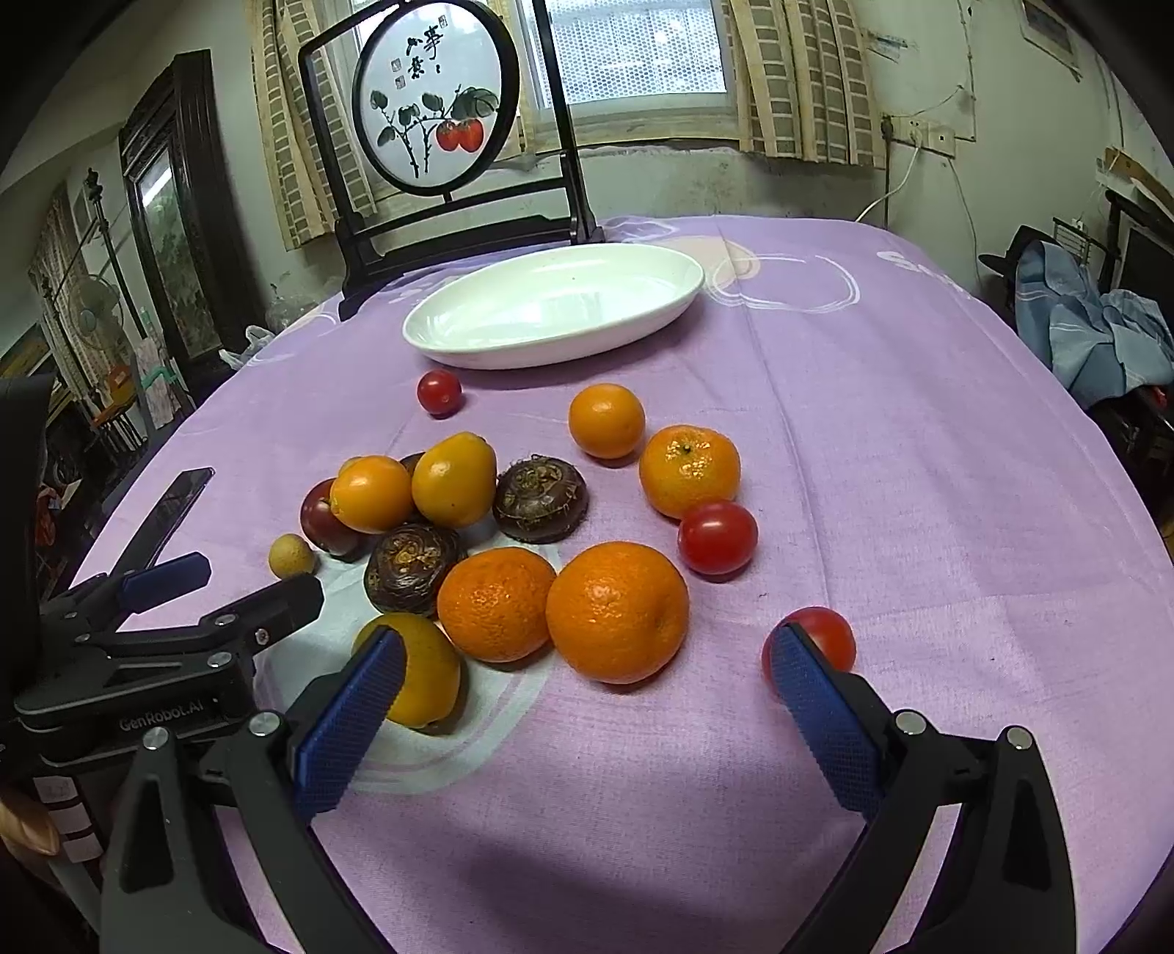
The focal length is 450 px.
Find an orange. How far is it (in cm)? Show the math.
Location: (617, 604)
Opposite edges: (568, 662), (669, 561)
Apparent span = sqrt((669 - 568)^2 + (662 - 561)^2) = 143 px
True span: about 4.3 cm
Distance from the camera = focal length * true span / apparent span = 450 * 4.3 / 143 = 13.5 cm
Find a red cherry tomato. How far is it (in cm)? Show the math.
Location: (719, 531)
Opposite edges: (678, 538), (757, 538)
Apparent span = 757 - 678 = 79 px
True span: about 3.0 cm
Distance from the camera = focal length * true span / apparent span = 450 * 3.0 / 79 = 17.1 cm
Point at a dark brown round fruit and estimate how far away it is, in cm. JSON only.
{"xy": [540, 501], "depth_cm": 18.9}
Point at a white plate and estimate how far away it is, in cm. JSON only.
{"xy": [552, 306], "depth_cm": 38.4}
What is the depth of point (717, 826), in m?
0.104
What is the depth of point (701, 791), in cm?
11.3
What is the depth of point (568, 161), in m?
0.405
